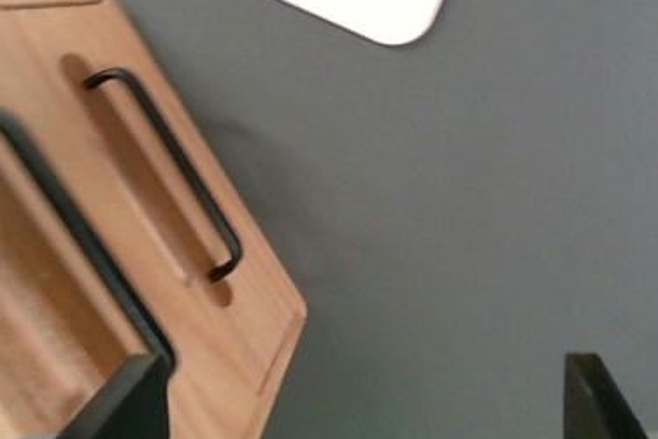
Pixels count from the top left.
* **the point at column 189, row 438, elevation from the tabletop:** 25.7 cm.
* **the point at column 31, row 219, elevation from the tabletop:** 26.1 cm.
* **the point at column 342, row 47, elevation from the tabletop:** 0.0 cm.
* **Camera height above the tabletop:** 57.4 cm.
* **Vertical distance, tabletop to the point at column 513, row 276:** 0.0 cm.
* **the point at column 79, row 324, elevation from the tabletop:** 27.9 cm.
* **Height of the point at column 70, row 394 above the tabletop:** 29.9 cm.
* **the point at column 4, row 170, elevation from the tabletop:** 25.7 cm.
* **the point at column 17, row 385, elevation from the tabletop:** 32.1 cm.
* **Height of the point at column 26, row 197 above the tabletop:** 25.5 cm.
